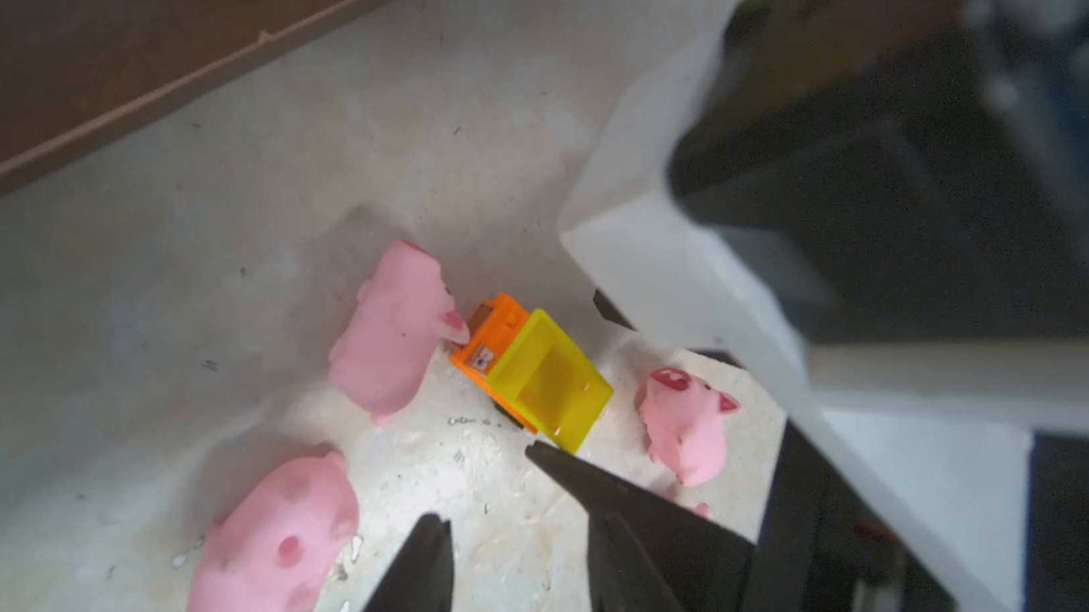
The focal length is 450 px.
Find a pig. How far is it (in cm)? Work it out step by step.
Location: (272, 551)
Edge pixels: (218, 525), (324, 583)
Size in the image = √((324 - 218)² + (583 - 525)²) = 121 px
Actual size ≈ 3.0 cm
Depth = focal length · actual size / size in the image = 450 · 3.0 / 121 = 11.2 cm
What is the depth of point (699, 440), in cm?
17.0
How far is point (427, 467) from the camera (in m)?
0.15
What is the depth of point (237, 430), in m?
0.13
